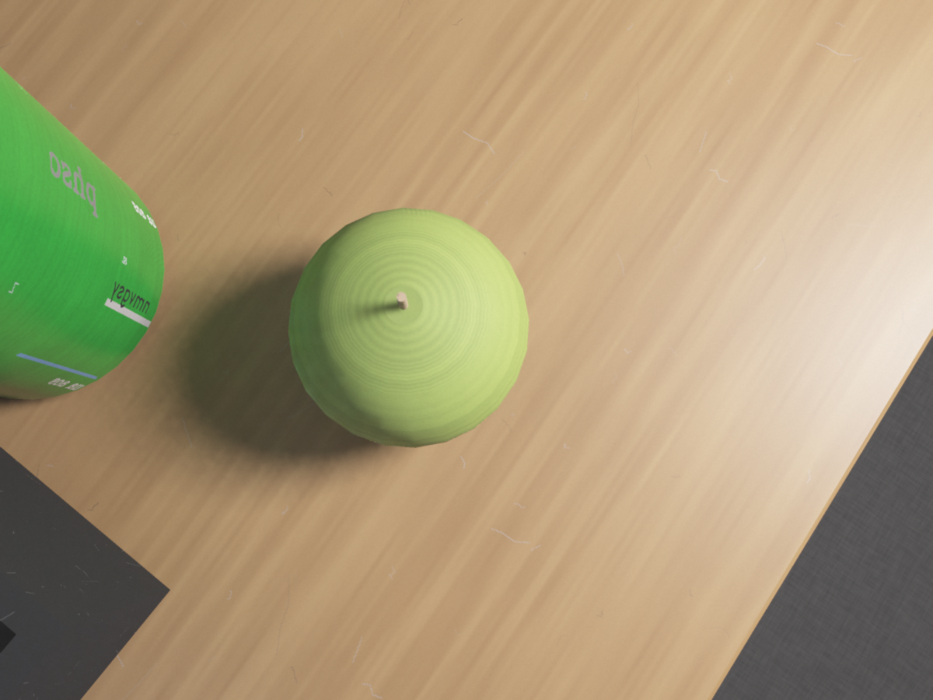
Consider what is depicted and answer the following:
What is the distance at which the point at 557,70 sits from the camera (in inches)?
12.06

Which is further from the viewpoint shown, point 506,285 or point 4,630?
point 4,630

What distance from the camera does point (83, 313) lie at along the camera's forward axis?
0.782 ft

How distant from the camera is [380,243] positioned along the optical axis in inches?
9.10

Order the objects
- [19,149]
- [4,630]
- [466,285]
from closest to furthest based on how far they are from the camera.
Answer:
[19,149] → [466,285] → [4,630]

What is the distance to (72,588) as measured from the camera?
0.732ft

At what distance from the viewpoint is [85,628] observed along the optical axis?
0.707 ft

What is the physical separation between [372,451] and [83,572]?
0.09 metres

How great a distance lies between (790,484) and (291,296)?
180mm

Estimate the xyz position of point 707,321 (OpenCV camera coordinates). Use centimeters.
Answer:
(8.3, -1.0, 29.2)

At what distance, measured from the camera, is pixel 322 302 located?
230 millimetres

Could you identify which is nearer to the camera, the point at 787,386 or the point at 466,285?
the point at 466,285

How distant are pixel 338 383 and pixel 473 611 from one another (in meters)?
0.10

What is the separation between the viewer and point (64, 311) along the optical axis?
0.23 metres

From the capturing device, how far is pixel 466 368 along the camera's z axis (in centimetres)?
22.8

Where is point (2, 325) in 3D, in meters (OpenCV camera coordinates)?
(-0.114, -0.006, 0.209)

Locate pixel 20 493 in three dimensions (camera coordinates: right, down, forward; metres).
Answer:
(-0.135, 0.043, 0.257)

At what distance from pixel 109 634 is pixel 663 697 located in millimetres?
171

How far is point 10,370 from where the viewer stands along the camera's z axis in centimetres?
23.5

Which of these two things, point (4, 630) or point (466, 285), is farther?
point (4, 630)

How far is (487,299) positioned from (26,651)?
14.2 centimetres

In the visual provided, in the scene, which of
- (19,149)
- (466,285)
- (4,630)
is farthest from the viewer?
(4,630)

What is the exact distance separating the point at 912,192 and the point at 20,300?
0.941ft
